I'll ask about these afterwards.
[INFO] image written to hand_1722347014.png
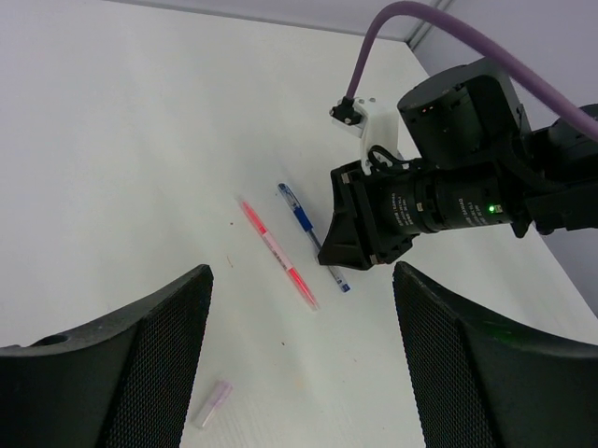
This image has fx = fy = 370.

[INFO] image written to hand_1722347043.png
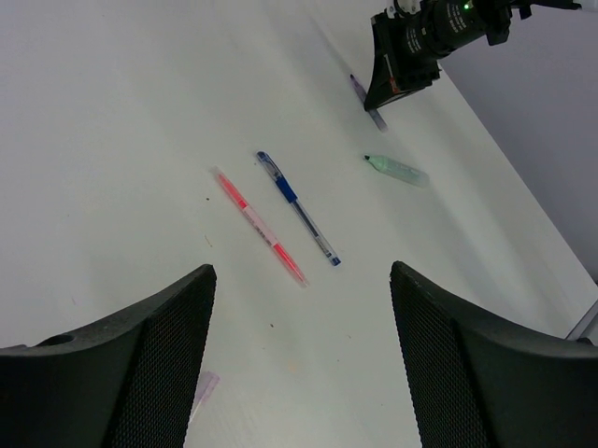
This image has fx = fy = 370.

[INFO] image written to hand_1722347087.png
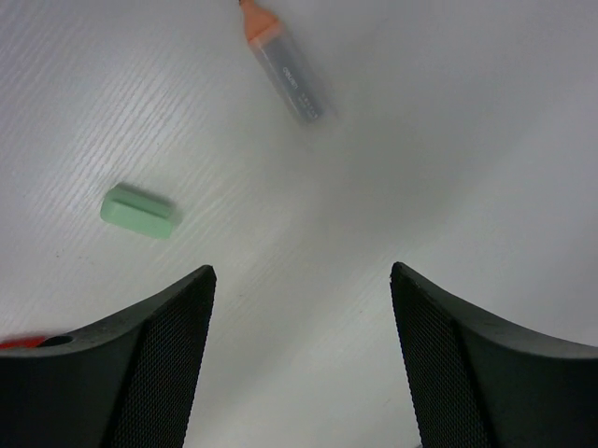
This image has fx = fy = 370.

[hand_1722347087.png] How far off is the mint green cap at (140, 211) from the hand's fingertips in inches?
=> I estimate 5.4 inches.
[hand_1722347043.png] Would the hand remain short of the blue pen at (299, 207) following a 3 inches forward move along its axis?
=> Yes.
